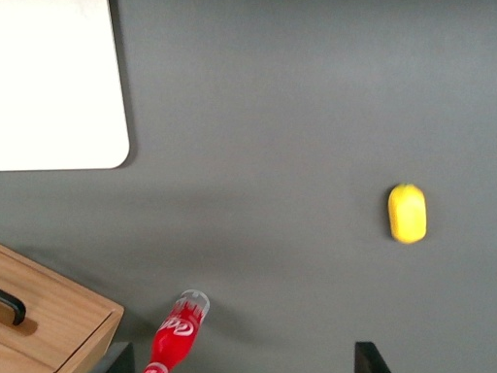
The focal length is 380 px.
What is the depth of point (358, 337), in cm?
60.7
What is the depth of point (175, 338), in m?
0.50
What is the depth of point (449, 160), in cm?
50.7
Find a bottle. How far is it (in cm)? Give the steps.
Location: (176, 336)
Endpoints: (156, 333), (190, 350)
Apparent size = √((190 − 156)² + (350 − 333)²) = 38 px
Real size ≈ 5.1 cm
Depth = focal length × real size / apparent size = 380 × 5.1 / 38 = 51.0 cm
